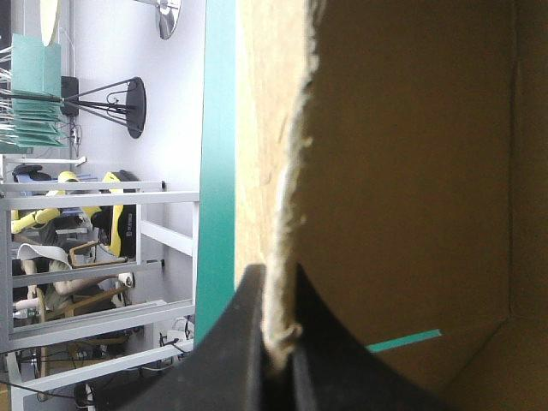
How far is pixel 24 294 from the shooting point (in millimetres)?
3067

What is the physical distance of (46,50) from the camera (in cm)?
355.5

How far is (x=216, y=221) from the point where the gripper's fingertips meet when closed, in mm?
436

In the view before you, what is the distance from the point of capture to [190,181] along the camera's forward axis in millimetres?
2529

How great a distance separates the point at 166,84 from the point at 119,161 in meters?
1.103

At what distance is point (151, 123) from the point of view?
119.35 inches

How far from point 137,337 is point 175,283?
29.21 inches

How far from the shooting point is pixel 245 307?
9.1cm

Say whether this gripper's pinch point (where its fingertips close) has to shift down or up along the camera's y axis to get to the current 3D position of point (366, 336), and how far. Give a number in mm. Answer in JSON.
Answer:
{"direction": "down", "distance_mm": 29}

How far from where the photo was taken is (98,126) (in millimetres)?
4117

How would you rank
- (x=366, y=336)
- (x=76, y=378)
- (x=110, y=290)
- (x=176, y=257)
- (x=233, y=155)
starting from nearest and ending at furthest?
1. (x=366, y=336)
2. (x=233, y=155)
3. (x=76, y=378)
4. (x=176, y=257)
5. (x=110, y=290)

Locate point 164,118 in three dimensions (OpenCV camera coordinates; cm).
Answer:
(-70.9, -44.2, 284.7)

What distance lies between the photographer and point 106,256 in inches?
139.68

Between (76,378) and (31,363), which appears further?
(31,363)

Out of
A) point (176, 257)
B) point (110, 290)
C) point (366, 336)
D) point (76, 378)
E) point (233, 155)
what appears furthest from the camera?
point (110, 290)

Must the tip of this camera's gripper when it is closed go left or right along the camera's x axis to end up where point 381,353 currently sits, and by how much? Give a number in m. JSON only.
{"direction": "right", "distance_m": 0.044}

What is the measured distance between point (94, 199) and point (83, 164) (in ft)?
9.597

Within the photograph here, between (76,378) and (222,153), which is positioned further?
(76,378)

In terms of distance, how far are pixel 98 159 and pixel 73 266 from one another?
47.60 inches

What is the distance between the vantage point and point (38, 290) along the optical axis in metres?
2.987

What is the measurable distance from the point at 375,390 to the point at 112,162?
13.075 ft

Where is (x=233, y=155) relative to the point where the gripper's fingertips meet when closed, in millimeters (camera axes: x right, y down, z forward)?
(-47, -67, 395)

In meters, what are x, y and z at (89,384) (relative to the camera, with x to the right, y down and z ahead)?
(-0.815, 0.901, 1.927)

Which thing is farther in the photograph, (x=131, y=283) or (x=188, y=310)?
(x=131, y=283)

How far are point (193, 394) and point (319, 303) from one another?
0.038m

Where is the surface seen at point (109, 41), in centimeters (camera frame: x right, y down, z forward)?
(-145.1, -128.8, 384.3)

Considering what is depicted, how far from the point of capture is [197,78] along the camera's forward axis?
2468mm
